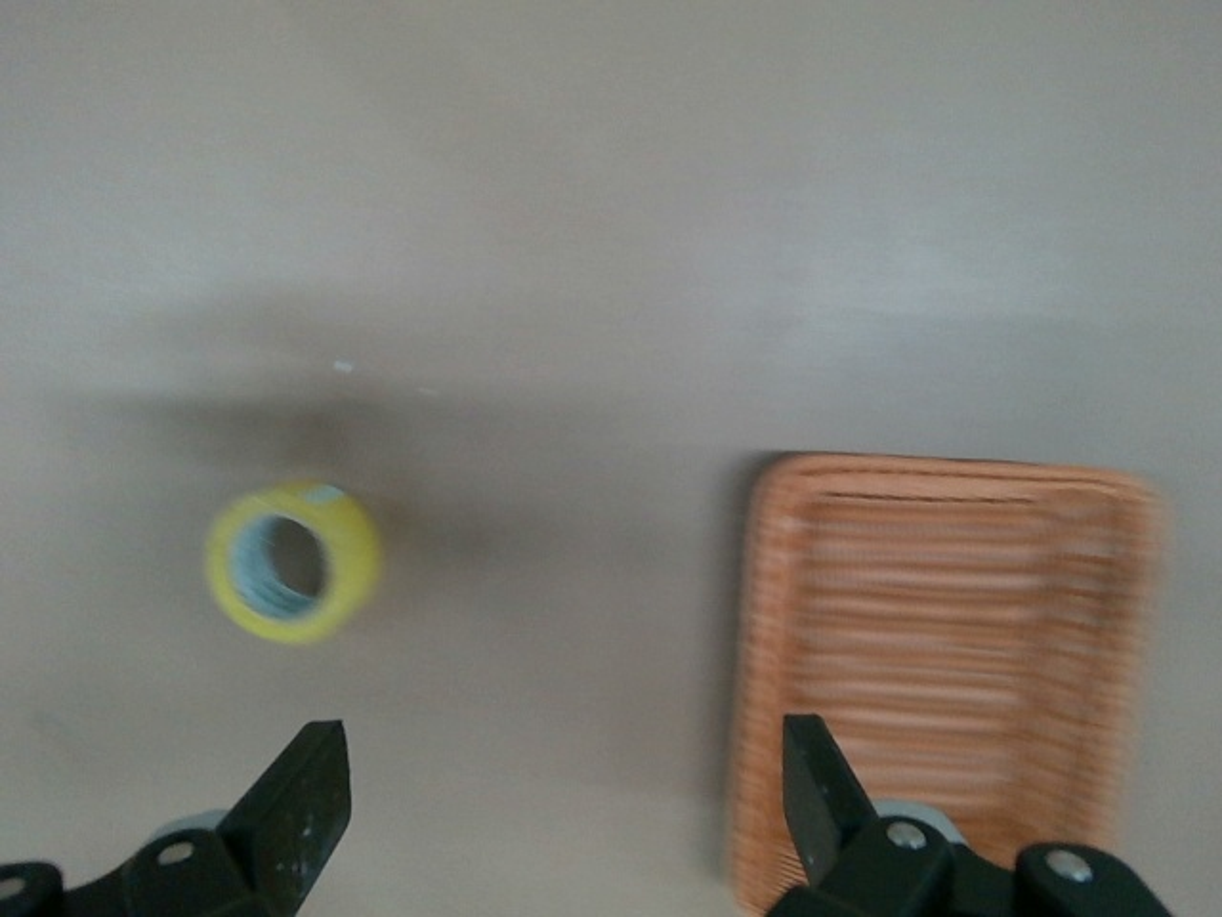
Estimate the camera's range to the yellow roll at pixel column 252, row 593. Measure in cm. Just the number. 50.2
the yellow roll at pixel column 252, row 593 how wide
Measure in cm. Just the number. 10.9
